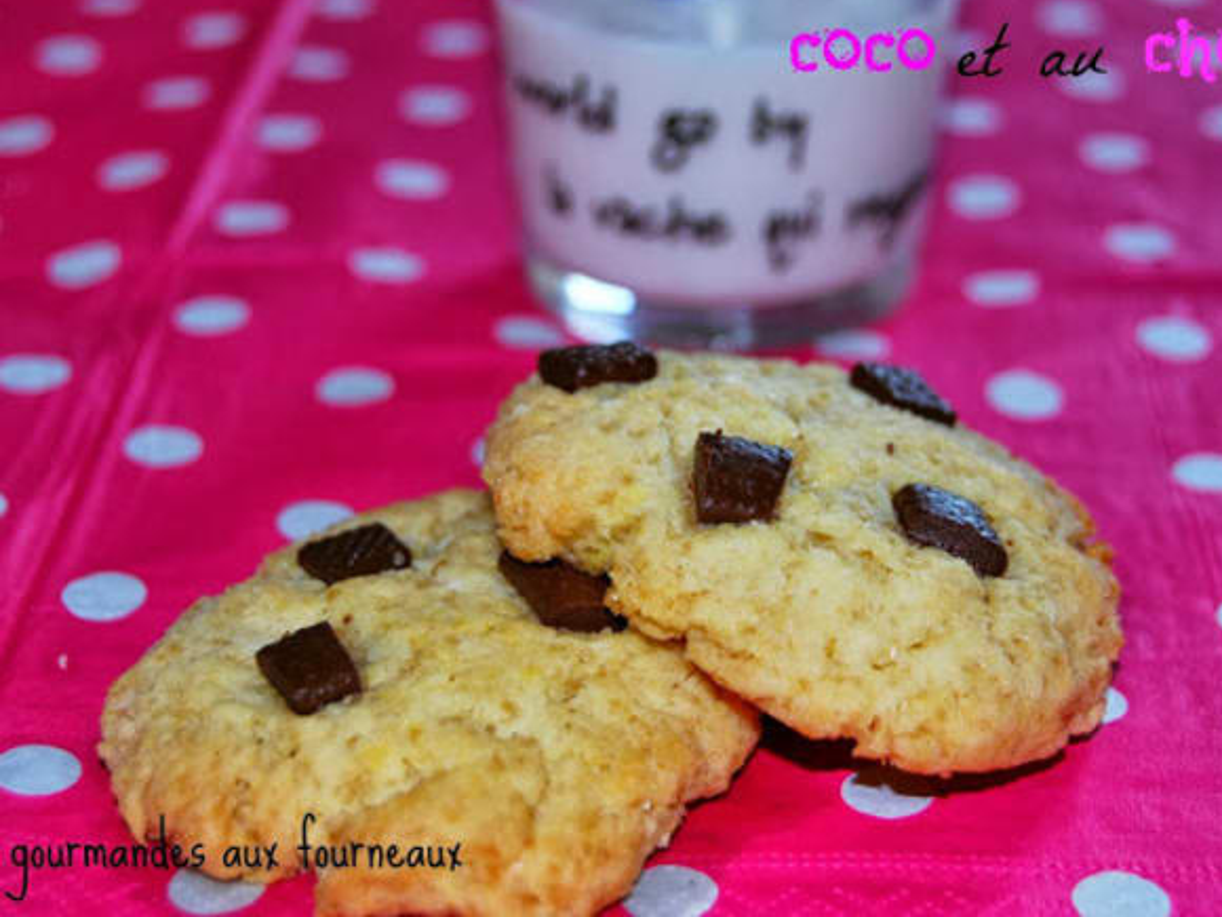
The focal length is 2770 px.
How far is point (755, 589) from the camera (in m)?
0.313
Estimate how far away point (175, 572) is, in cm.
36.4
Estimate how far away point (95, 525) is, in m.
0.376
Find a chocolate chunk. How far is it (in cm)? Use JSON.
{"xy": [561, 593], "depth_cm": 32.4}
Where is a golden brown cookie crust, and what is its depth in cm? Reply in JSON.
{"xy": [820, 561], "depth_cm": 31.7}
